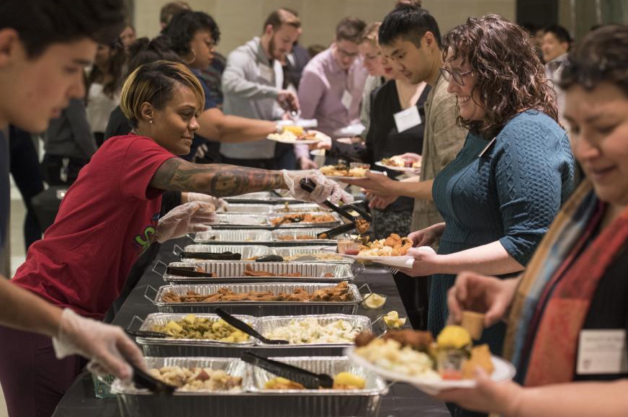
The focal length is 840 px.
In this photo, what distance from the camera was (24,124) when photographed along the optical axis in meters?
1.23

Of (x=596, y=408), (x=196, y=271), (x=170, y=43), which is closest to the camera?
(x=596, y=408)

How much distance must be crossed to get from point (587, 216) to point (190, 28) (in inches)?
128

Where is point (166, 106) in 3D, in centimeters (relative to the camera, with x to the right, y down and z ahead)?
(-43, -30, 245)

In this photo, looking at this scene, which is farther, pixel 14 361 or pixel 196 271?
pixel 196 271

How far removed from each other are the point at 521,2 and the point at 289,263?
7.08m

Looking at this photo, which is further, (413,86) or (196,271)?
(413,86)

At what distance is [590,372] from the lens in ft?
3.71

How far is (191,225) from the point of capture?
300 cm

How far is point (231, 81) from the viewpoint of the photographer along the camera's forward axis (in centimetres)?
553

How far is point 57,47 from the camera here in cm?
120

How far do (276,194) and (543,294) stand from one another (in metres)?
3.30

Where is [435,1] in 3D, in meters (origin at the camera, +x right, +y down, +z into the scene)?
(1.26, -2.15, 8.68)

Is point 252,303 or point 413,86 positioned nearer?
point 252,303

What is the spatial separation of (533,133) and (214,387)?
999 millimetres

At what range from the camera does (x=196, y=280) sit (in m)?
2.55

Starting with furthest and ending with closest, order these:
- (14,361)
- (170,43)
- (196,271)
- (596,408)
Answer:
(170,43), (196,271), (14,361), (596,408)

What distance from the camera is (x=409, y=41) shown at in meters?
3.26

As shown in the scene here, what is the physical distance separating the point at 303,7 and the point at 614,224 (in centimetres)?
789

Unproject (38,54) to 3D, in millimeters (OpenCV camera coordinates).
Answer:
(-388, -217, 1182)

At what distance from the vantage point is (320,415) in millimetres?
1611

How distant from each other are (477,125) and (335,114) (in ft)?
12.1

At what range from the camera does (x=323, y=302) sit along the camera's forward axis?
231cm
